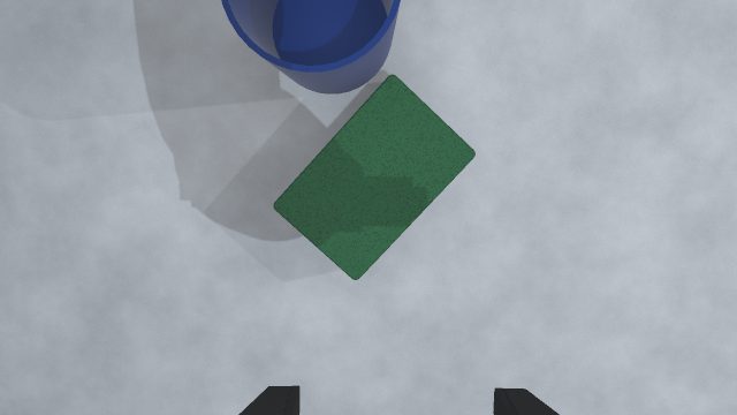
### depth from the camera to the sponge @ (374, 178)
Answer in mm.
313 millimetres

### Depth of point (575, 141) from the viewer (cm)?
34.6 centimetres

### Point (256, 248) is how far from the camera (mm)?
357 millimetres

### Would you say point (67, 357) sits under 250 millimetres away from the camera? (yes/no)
no

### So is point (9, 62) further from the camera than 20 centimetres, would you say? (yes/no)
yes

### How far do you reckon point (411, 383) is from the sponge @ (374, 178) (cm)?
16.2 centimetres

